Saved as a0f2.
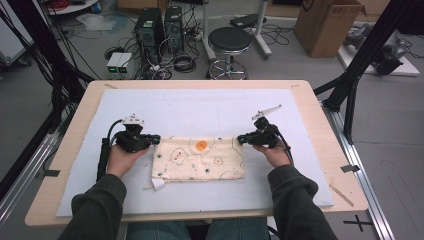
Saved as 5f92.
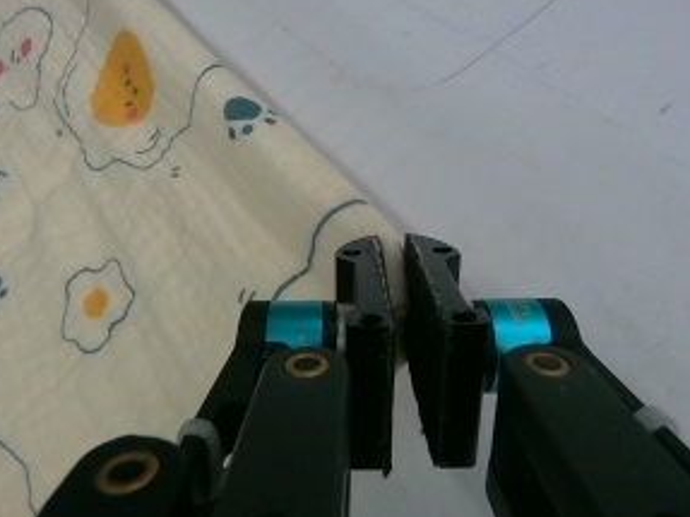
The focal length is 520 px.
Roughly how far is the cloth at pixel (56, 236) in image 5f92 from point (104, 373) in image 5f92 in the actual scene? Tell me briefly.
Roughly 2.4 inches.

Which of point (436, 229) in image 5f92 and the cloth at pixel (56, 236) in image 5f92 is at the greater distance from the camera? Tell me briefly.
Farther: the cloth at pixel (56, 236) in image 5f92

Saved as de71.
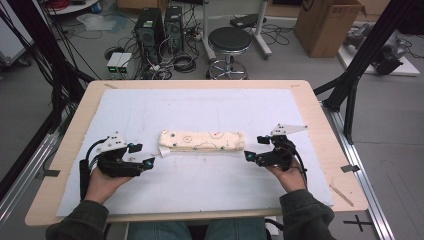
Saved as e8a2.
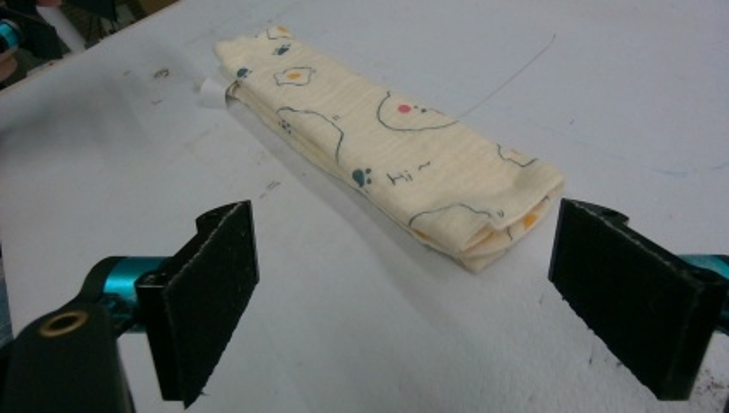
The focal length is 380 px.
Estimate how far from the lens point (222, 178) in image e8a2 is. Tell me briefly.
About 10.0 inches from the camera.

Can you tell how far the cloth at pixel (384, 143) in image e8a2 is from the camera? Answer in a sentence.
It's 8.3 inches away.

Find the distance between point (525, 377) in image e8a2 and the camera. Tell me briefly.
About 5.6 inches.

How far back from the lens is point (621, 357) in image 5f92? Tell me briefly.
Around 4.8 inches.

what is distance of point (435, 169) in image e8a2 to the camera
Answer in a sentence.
The depth is 7.6 inches.

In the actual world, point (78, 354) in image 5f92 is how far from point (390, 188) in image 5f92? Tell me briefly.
Roughly 4.4 inches.

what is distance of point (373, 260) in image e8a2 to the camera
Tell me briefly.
Roughly 7.4 inches.

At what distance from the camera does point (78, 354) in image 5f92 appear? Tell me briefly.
Close to 6.4 inches.

